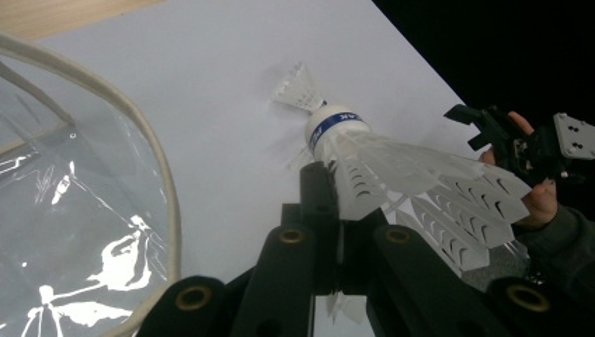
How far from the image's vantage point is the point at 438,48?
0.80 metres

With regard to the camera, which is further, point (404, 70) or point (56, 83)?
point (404, 70)

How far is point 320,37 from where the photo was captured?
48.6cm

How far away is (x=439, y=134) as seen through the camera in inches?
19.84

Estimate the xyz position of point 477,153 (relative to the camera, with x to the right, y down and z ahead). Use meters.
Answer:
(0.308, -0.026, 0.518)

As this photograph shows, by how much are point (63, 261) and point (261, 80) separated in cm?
29.9

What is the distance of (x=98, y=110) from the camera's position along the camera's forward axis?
0.33 m

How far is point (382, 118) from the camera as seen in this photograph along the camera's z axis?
472mm

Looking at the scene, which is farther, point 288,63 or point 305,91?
point 288,63

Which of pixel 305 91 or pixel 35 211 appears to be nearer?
pixel 35 211

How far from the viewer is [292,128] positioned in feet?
1.34

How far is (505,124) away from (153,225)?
17.21 inches

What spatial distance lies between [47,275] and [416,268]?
1.081 ft

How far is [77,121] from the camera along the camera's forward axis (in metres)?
0.32

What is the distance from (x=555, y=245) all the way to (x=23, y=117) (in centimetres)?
64.2

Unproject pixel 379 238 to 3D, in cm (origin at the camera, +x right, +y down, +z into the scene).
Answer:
(1.9, 1.6, 7.1)

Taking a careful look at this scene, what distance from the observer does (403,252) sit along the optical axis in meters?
0.07
